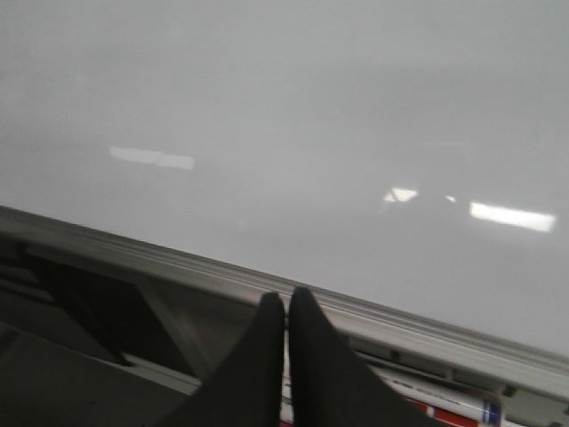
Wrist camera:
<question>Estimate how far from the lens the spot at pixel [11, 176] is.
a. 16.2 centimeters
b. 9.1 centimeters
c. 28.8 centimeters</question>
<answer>c.</answer>
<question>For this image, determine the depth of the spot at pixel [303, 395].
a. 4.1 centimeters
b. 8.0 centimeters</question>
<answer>b.</answer>
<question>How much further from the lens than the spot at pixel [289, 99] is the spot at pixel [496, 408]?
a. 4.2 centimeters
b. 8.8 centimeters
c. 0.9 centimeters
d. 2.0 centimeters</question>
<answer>b.</answer>
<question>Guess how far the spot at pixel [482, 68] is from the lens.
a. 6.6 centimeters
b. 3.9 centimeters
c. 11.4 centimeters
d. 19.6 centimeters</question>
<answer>d.</answer>
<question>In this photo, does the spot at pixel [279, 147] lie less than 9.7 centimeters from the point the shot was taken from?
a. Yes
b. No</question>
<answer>b.</answer>
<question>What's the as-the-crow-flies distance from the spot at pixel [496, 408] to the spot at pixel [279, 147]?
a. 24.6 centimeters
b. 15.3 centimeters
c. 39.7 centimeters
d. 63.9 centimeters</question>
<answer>a.</answer>
